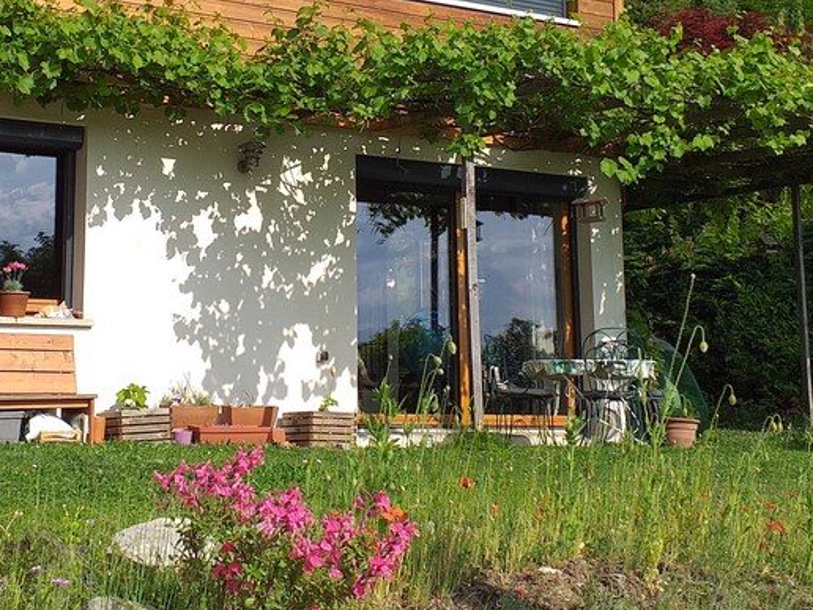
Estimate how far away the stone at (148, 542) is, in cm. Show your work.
Edges: (112, 543), (183, 543)
True size ≈ 22.0 cm
Size in pixels = 183 − 112 = 71 px
Focal length ≈ 1530 px
Distance = focal length × true size ÷ size in pixels = 1530 × 22.0 ÷ 71 = 474.1 cm
